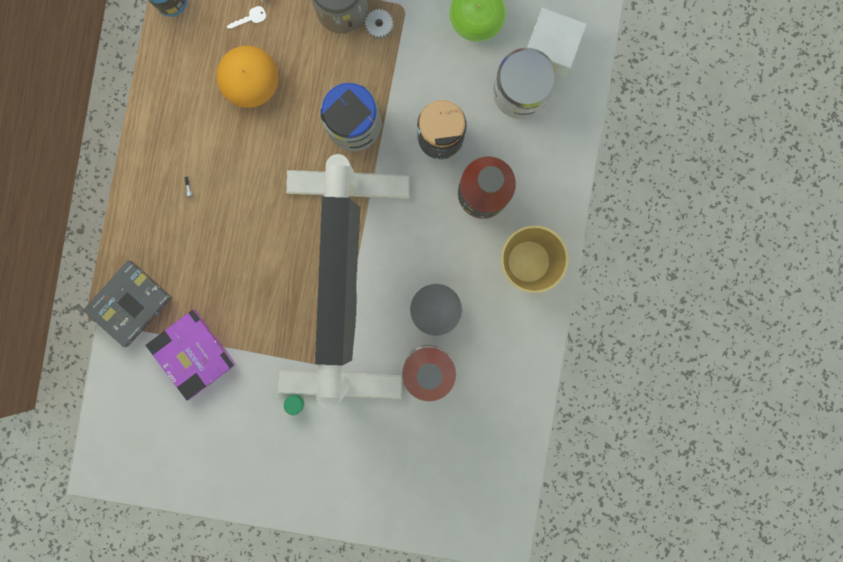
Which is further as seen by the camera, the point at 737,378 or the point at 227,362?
the point at 737,378

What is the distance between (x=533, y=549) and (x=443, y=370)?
1.15 m

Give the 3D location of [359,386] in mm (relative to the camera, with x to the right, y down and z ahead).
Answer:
(-80, 137, 1744)

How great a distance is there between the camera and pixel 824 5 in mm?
2682

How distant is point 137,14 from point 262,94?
108.1cm

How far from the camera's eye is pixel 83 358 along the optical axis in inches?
105.08

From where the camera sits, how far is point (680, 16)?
2681 mm

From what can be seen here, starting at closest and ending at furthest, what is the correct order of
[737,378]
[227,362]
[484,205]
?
[484,205], [227,362], [737,378]

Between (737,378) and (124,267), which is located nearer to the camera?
(124,267)

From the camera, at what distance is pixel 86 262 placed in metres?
2.67

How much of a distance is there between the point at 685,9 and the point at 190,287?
1.35 meters

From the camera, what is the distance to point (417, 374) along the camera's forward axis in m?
1.58

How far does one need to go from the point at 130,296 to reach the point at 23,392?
941 mm

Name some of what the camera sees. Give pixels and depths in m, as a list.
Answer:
- block [558, 39]: 1.703 m
- cylinder [293, 405]: 1.727 m

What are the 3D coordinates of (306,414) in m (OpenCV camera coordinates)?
(-0.150, 0.173, 1.756)

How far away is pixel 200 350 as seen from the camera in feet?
5.67

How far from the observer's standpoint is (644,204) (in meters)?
2.67

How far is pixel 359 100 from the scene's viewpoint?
1.63 m
